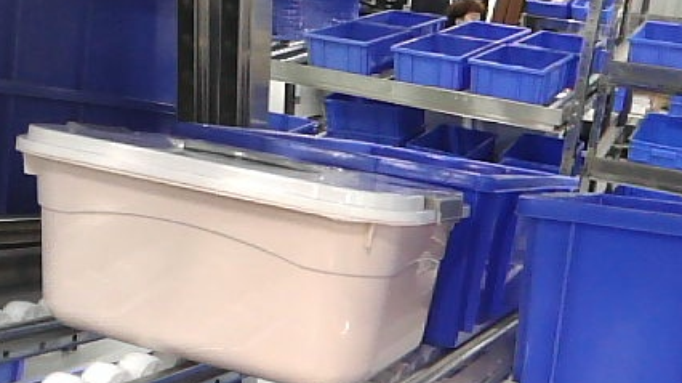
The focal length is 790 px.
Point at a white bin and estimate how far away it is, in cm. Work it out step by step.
Position in the image: (239, 273)
Edges: (41, 225), (431, 299)
Apparent size = √((431 − 41)² + (299 − 225)²) = 397 px
Actual size ≈ 30.1 cm
Depth = focal length × actual size / apparent size = 790 × 30.1 / 397 = 59.9 cm
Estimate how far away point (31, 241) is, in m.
0.785
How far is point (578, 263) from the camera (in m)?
0.591
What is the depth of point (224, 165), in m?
0.525
